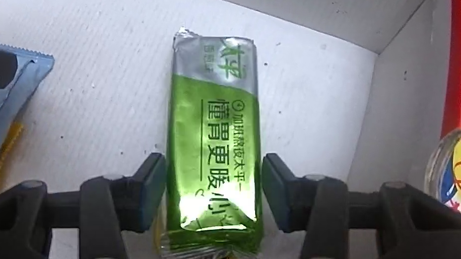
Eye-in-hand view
So how long's the green biscuit pack located at 216,135? Tell me briefly. It comes to about 0.110 meters.
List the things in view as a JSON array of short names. ["green and silver packet", "light-blue packet", "yellow item at the left edge", "red item at the right edge", "white or grey box", "gripper fingers"]
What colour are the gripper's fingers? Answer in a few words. Black
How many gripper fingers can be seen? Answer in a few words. Two
Set the gripper width for the green biscuit pack located at 216,135: how wide is it? Tell me briefly. About 0.044 meters, judging by the image.
